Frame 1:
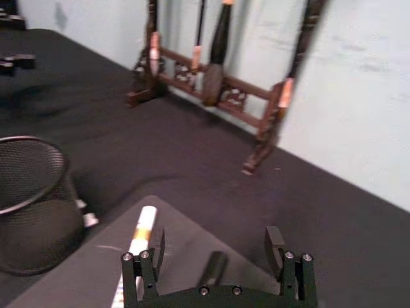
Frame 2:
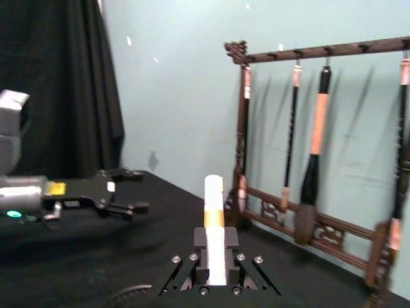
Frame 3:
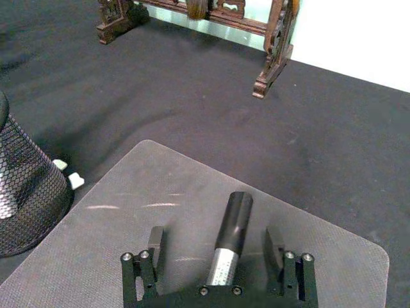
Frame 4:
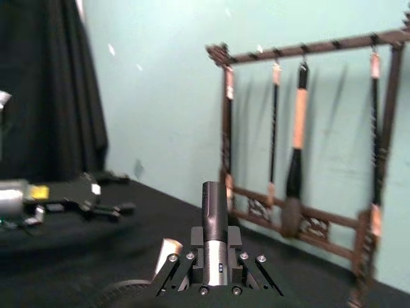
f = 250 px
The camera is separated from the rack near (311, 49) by 33 cm.
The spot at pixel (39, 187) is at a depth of 37 cm.
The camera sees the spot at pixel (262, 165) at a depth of 50 cm.
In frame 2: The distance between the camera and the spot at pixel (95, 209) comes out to 37 cm.
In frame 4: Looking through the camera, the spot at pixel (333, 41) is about 31 cm away.
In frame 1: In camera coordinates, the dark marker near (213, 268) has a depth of 23 cm.
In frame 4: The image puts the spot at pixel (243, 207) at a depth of 54 cm.
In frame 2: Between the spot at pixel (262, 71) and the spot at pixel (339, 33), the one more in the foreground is the spot at pixel (339, 33).
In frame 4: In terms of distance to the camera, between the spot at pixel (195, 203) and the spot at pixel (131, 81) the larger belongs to the spot at pixel (131, 81).
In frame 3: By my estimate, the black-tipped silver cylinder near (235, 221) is 18 cm from the camera.
